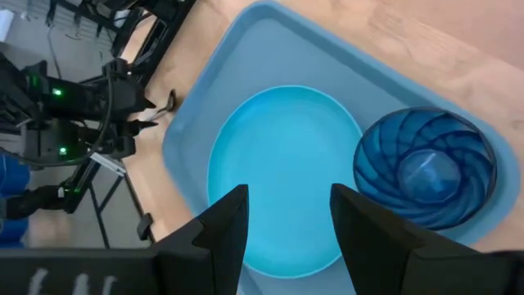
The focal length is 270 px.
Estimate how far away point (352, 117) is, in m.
0.301
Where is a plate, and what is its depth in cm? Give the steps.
Position in the image: (290, 134)
Edges: (261, 272), (301, 86)
Apparent span = √((301 − 261)² + (272 − 86)²) = 190 px
Physical span ≈ 25.2 cm
Depth = focal length × physical span ÷ apparent span = 270 × 25.2 ÷ 190 = 35.8 cm
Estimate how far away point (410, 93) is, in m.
0.283
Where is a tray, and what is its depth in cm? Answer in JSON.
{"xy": [277, 50], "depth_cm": 41.7}
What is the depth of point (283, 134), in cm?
38.0
